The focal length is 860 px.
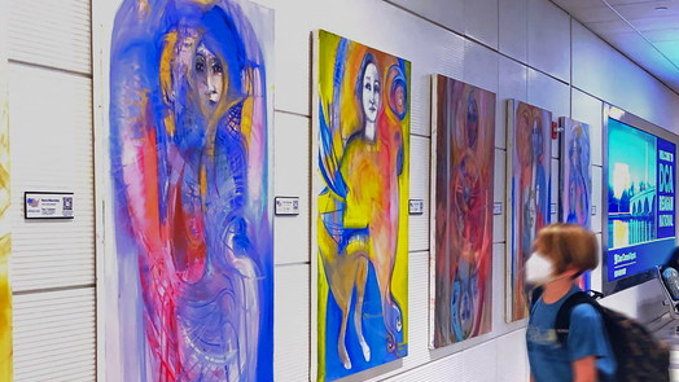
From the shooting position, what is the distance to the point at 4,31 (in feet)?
8.26

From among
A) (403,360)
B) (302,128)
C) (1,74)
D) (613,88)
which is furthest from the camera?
(613,88)

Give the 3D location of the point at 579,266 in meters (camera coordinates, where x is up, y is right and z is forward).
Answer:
(-0.28, 0.90, 3.28)

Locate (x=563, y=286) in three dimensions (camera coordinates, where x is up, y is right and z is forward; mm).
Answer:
(-364, 844, 3307)

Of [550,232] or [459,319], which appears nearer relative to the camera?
[550,232]

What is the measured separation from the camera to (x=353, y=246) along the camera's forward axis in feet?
14.8

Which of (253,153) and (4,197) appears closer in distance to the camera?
(4,197)

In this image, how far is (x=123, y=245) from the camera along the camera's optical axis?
2.96 meters

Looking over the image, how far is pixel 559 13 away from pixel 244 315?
5.87 m

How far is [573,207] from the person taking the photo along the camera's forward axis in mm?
8692

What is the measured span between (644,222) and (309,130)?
9.55 meters

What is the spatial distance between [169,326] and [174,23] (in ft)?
3.75

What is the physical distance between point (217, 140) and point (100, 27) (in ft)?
2.42

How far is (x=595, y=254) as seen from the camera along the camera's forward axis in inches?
130

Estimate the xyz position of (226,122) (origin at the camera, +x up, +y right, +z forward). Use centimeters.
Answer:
(28, -47, 350)

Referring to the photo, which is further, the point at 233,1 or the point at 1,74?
the point at 233,1

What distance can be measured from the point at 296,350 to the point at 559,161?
4.89 meters

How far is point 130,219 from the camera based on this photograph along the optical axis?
299 centimetres

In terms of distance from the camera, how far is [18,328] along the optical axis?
8.46 feet

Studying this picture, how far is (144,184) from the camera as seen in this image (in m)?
3.06

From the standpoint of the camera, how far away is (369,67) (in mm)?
4698

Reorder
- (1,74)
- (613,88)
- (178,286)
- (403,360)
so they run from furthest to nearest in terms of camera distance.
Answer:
(613,88), (403,360), (178,286), (1,74)

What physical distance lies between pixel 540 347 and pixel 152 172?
1.61m
